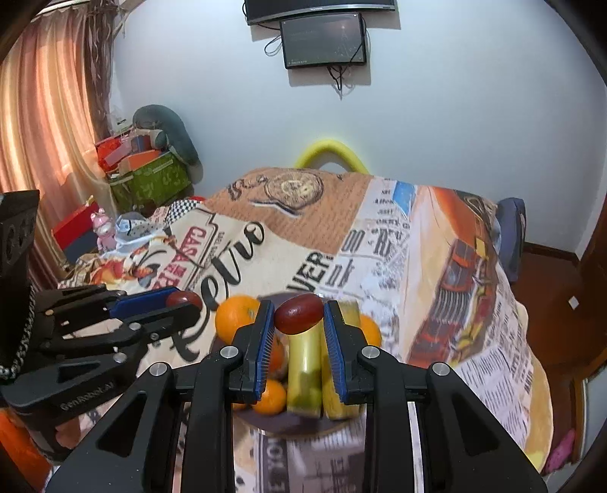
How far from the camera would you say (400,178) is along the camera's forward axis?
1144mm

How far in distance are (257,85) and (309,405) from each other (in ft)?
4.482

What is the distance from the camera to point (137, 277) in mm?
339

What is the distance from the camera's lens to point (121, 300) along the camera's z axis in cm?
12.7

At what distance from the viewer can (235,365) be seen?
7.3cm

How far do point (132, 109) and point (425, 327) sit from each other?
85.89 inches

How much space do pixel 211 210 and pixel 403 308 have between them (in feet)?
1.375

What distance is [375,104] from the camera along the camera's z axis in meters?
0.941

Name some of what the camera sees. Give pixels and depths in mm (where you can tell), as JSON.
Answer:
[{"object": "orange", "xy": [237, 318], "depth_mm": 240}, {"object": "curtain", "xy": [45, 125]}, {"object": "plate", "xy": [288, 424], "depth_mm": 180}]

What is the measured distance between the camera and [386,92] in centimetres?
88.1

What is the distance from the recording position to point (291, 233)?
435 millimetres

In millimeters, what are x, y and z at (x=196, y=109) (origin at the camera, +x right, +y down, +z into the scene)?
(-642, -907, 1199)

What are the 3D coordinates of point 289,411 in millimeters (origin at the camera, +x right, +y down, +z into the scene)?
(-7, 149, 182)

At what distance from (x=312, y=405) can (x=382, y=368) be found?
14.7 cm

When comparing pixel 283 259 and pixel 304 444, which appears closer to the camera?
pixel 304 444

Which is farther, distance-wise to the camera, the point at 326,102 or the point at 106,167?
the point at 106,167

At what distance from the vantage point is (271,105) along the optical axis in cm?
109.3

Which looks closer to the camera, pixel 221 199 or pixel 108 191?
pixel 221 199
